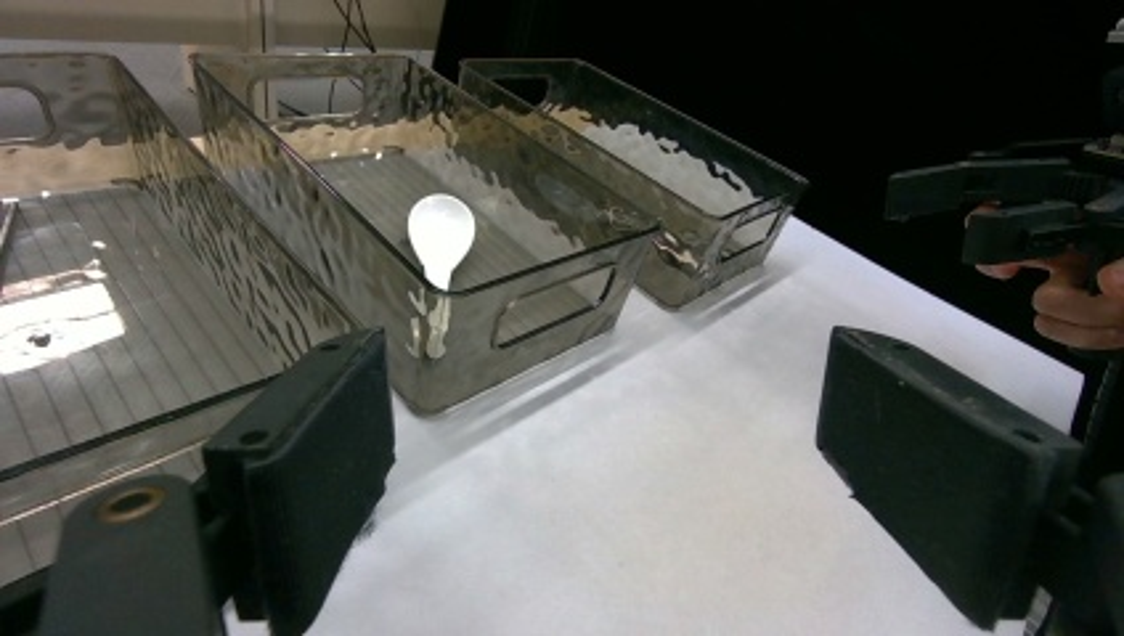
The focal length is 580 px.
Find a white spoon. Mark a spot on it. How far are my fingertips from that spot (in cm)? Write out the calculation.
Where the fingertips would meet: at (610, 356), depth ≈ 11.4 cm
White spoon: at (444, 221), depth ≈ 37.4 cm
Forward = object depth - fingertip depth = 37.4 - 11.4 = 26.0 cm
Right of the fingertips ≈ -8.6 cm
Down from the fingertips ≈ -7.1 cm
Straight-line distance = √(forward² + right² + down²) = √(26.0² + (-8.6)² + (-7.1)²) = 28.3 cm
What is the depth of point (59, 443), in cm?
21.6
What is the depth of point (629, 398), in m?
0.32
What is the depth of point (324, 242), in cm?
28.3
